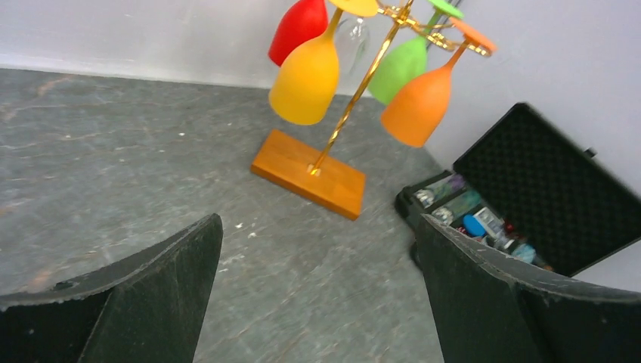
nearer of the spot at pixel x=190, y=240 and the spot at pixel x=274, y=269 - The spot at pixel x=190, y=240
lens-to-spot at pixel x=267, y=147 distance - 60.3 centimetres
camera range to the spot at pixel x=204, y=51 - 66.1 centimetres
